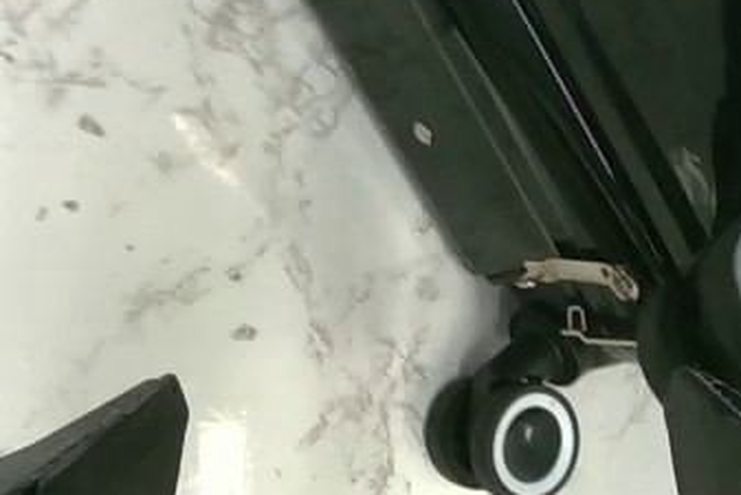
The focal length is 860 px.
Relative to my fingertips, how far to the side is the wheel at (x=522, y=447)?
[a] 1.6 inches to the left
[b] 1.6 inches to the right
b
What is the distance between the camera and the wheel at (x=522, y=447)?
[a] 48.1 inches
[b] 14.9 inches
[c] 8.2 inches
[d] 26.7 inches
b
